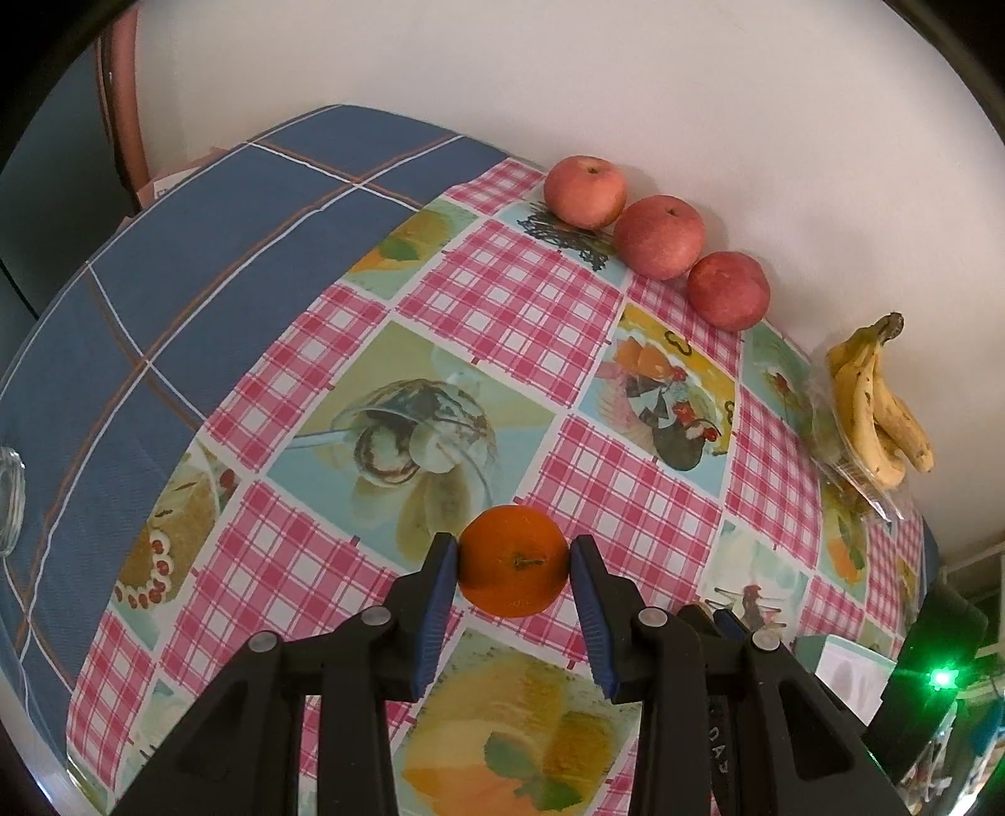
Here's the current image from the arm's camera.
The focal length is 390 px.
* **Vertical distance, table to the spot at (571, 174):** 4 cm
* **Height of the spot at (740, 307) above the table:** 3 cm
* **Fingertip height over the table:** 6 cm
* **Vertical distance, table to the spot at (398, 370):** 0 cm
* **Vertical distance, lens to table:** 19 cm
